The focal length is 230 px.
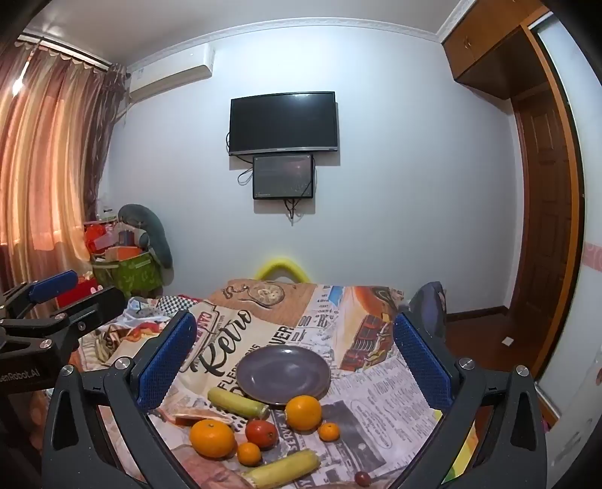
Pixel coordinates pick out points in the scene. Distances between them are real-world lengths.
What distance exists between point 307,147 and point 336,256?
747 millimetres

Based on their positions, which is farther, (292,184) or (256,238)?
(256,238)

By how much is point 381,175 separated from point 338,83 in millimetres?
746

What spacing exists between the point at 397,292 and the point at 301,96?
1.334 m

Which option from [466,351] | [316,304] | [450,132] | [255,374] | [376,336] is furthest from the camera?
[450,132]

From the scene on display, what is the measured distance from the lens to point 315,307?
74.7 cm

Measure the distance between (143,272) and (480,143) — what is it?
110.76 inches

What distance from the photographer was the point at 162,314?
835 mm

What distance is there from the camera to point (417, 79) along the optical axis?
1.245 m

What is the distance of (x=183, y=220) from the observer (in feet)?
5.316

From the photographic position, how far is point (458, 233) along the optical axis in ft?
4.724

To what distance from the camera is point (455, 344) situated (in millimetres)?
1292

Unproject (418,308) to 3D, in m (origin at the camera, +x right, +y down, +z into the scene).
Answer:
(0.842, 0.400, 1.383)

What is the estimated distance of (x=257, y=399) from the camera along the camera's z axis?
35.1 centimetres

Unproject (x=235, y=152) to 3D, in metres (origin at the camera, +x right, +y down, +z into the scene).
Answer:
(-0.393, -0.642, 1.429)

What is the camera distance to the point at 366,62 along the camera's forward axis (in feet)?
4.145

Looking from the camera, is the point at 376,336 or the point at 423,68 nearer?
the point at 376,336

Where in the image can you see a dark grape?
[363, 479]
